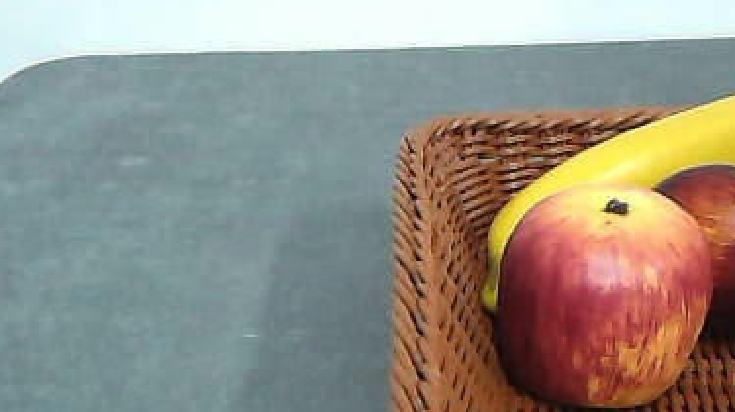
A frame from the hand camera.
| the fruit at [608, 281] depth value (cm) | 28 |
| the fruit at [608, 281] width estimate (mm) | 66 |
